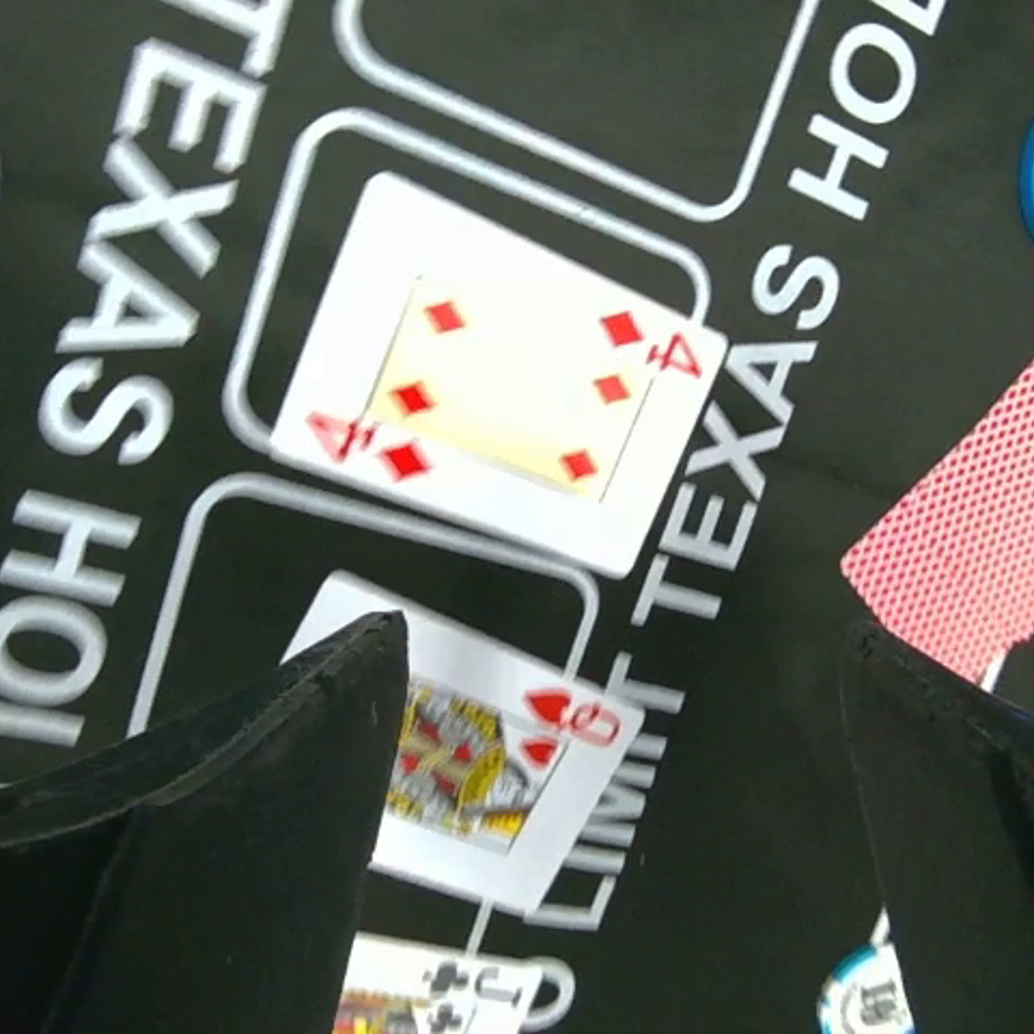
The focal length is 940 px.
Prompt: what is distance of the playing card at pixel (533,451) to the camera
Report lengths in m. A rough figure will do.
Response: 0.21 m

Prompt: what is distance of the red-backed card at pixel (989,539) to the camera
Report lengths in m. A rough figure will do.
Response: 0.26 m

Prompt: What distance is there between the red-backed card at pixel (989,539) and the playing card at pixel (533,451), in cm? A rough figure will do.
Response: 13 cm

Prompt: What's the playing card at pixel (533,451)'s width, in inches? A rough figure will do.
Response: 3 in

